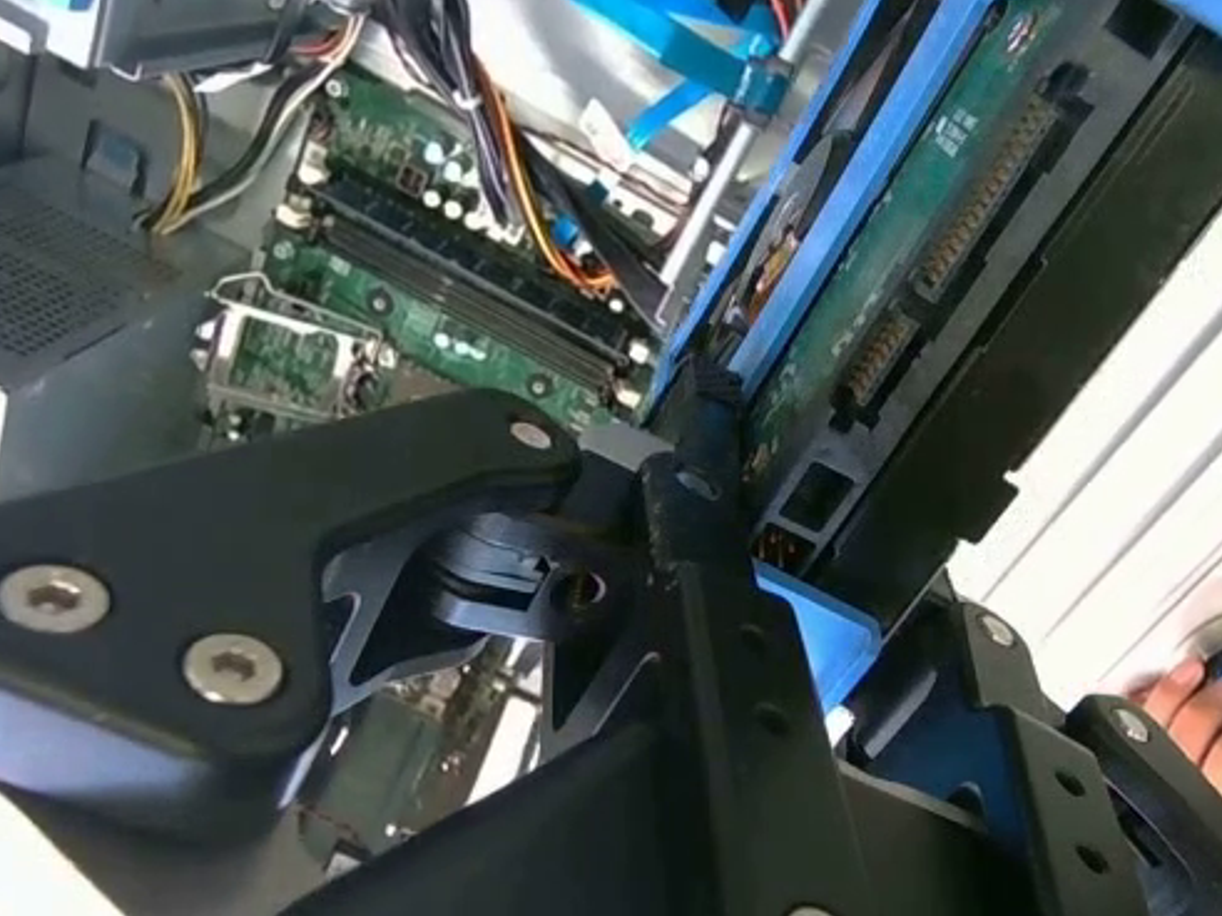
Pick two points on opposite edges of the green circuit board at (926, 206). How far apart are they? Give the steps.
Actual size ≈ 6.7 cm
Endpoints: (754, 482), (1053, 6)
Size in the image = √((1053 − 754)² + (482 − 6)²) = 562 px
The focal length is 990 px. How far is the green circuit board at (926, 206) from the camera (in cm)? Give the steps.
Distance from the camera = focal length × actual size / size in the image = 990 × 6.7 / 562 = 11.8 cm
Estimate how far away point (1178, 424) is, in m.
0.43
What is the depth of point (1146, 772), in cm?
11.3
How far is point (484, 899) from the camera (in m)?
0.07
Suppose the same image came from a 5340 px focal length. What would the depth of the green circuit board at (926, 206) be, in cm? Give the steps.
Distance from the camera = focal length × actual size / size in the image = 5340 × 6.7 / 562 = 63.7 cm
